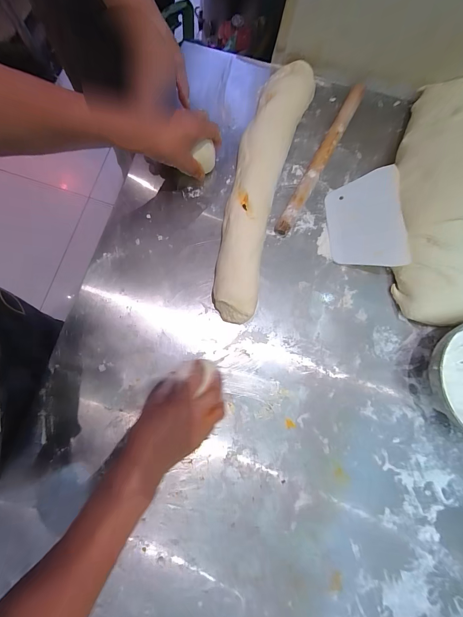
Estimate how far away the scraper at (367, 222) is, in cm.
43.6
